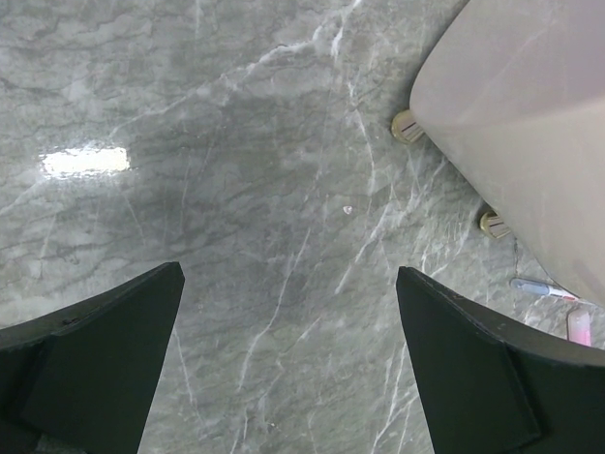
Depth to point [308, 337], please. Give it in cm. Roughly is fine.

Its depth is about 30 centimetres.

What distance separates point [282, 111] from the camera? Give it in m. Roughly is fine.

Looks like 0.26 metres.

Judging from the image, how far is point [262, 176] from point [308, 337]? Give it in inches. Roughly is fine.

Just about 5 inches.

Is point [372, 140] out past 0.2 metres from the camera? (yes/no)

Yes.

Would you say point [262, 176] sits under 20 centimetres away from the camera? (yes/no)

No.

